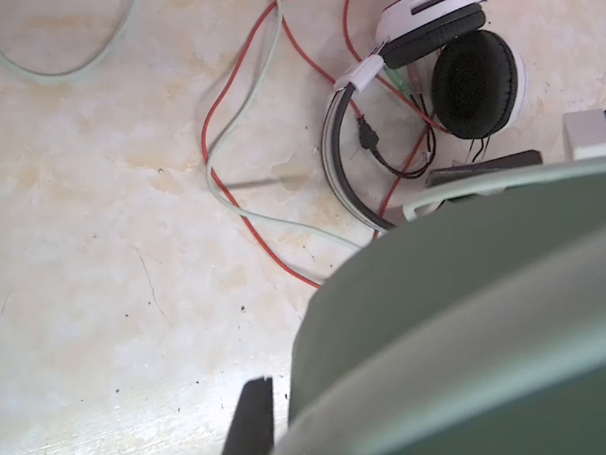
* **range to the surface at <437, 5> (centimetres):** 41.0
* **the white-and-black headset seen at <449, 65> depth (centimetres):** 48.5
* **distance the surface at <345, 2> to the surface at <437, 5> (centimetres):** 10.3
